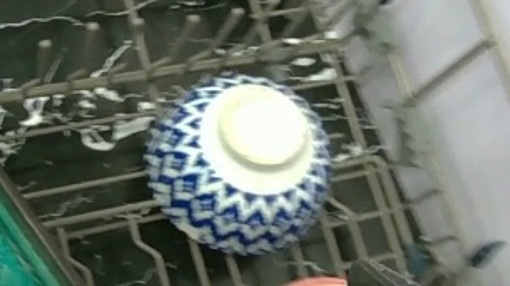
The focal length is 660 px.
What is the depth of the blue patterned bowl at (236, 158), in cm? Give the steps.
Real size: about 10.6 cm
Opposite edges: (178, 102), (306, 229)
Apparent size = sqrt((306 - 178)^2 + (229 - 102)^2) = 180 px
Distance = focal length * real size / apparent size = 660 * 10.6 / 180 = 38.9 cm
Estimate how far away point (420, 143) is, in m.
0.407
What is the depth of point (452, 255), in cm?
40.1
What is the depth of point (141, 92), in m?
0.470
